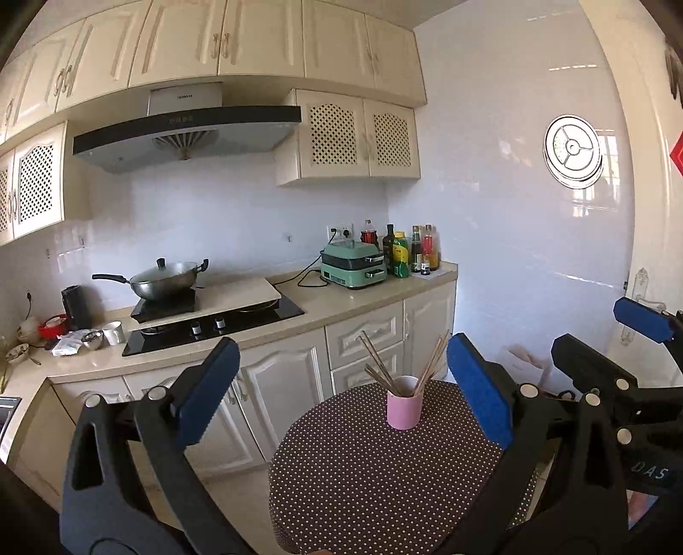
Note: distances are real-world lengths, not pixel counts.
line length the point at (x=381, y=292) to the point at (x=137, y=323): 1.041 m
the point at (x=547, y=271) observed depth: 0.889 m
the point at (x=530, y=93) to the point at (x=285, y=241) straight line: 1.464 m
